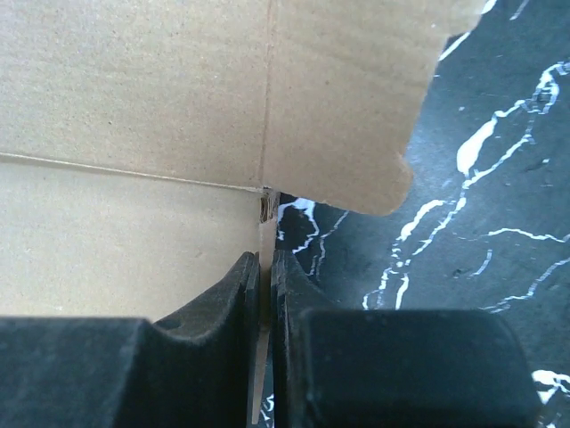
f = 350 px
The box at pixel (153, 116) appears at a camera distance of 17.0 cm.
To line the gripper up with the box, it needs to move 5.5 cm to the left.
